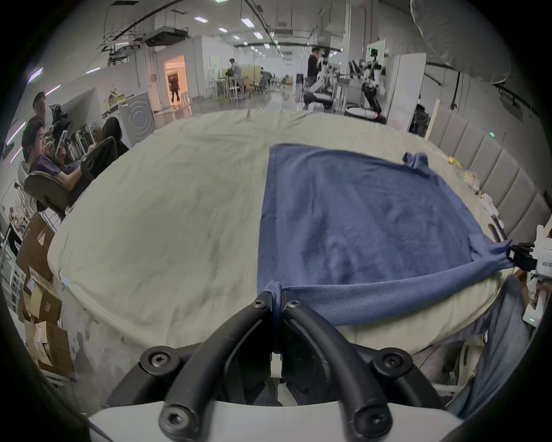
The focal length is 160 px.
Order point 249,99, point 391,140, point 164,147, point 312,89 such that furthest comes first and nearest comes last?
point 249,99, point 312,89, point 391,140, point 164,147

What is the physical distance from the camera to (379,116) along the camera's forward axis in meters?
2.00

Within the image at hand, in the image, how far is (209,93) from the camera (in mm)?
4669

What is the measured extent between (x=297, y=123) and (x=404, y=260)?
677mm

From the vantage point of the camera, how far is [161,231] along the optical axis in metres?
0.25

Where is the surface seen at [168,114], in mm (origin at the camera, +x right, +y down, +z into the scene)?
(-3457, -3410, 3757)

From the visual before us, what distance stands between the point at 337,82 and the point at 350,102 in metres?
1.08

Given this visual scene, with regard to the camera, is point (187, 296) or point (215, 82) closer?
point (187, 296)

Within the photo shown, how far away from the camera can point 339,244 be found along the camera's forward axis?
0.24 metres

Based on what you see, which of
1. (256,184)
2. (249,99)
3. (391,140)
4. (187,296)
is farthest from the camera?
(249,99)

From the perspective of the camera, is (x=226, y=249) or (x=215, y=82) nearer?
(x=226, y=249)

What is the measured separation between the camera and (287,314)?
8.1cm

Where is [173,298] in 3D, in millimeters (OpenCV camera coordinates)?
(-141, 106, 180)

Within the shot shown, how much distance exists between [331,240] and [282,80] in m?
6.83

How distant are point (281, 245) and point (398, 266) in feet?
0.64

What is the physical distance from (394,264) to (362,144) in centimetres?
50.5

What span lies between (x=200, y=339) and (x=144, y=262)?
15.9cm

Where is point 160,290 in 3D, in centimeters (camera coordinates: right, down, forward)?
(-16.7, 9.9, 18.5)

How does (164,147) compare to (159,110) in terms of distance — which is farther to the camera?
(159,110)

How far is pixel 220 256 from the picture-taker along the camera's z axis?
0.23 meters

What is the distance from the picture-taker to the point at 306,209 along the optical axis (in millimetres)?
286

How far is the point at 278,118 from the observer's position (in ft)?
2.33

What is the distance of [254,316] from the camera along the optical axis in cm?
7.6
